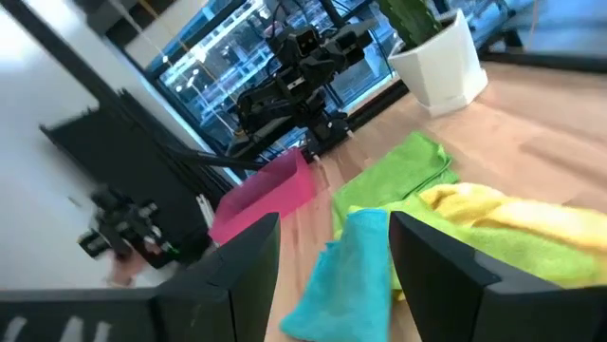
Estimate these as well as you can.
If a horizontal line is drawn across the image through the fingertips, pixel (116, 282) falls below it.
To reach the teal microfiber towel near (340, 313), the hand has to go right.
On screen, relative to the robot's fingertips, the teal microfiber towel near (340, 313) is lower.
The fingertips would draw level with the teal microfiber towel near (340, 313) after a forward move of 0.171 meters.
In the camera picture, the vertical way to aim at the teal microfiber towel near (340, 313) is down.
